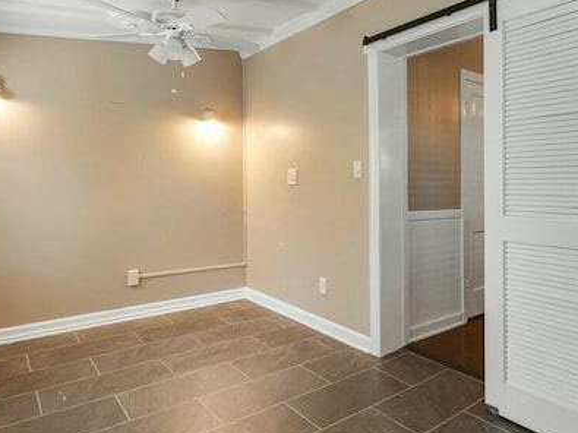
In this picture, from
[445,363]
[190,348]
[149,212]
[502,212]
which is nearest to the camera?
[502,212]

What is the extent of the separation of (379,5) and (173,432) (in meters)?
2.80

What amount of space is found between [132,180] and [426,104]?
2668mm

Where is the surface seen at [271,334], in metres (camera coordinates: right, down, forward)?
(-0.12, 0.93, 3.71)

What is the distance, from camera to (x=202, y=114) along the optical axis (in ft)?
14.7

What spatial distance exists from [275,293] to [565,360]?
8.95 feet

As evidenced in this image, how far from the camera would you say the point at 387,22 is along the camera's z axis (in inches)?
113

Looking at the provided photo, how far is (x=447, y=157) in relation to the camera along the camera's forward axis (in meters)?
3.60

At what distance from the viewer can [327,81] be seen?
347cm

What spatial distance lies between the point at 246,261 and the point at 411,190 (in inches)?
82.7

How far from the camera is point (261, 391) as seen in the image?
2.75 m

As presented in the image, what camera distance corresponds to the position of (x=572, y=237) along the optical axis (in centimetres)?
188

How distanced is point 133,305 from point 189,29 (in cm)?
250

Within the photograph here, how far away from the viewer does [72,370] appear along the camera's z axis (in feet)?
10.6

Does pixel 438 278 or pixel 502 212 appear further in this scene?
pixel 438 278

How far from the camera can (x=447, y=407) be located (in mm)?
2414

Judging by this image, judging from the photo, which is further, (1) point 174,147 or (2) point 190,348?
(1) point 174,147

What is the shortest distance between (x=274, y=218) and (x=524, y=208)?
2547 millimetres

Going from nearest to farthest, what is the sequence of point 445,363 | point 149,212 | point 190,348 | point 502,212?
point 502,212 → point 445,363 → point 190,348 → point 149,212

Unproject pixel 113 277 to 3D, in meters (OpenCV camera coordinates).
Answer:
(-1.53, 0.53, 4.24)

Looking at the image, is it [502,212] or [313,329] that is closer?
[502,212]

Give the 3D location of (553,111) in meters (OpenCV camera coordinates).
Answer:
(1.20, -0.47, 1.91)

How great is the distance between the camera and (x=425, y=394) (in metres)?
2.58
